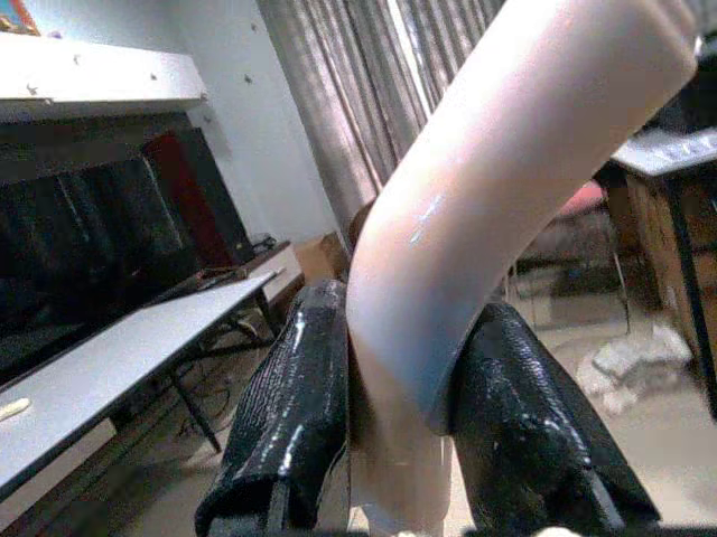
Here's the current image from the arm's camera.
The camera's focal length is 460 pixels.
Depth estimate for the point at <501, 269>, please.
2.6 inches.
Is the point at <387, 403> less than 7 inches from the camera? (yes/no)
Yes.
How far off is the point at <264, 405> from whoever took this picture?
2.3 inches.
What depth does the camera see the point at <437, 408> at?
2.9 inches.
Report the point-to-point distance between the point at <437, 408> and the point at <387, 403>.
0.3 inches.
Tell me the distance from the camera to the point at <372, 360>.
2.8 inches.
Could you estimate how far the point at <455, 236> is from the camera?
2.5 inches.
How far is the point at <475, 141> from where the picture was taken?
2.4 inches.
